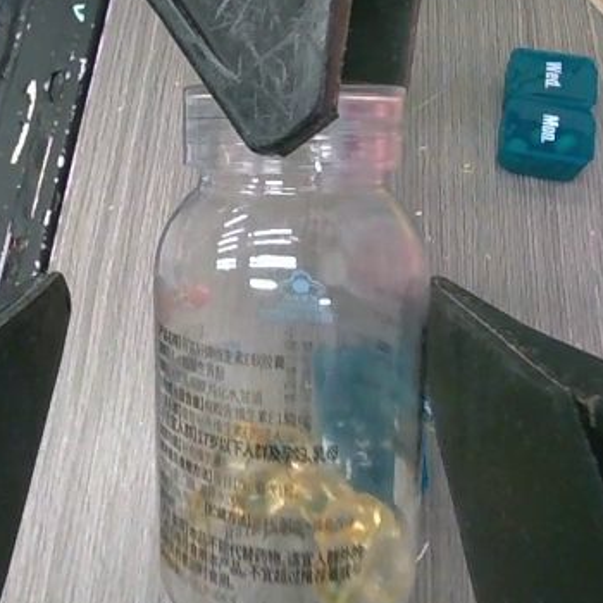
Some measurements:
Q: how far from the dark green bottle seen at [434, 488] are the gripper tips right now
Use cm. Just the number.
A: No dark green bottle in this image
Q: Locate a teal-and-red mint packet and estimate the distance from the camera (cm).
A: Not visible
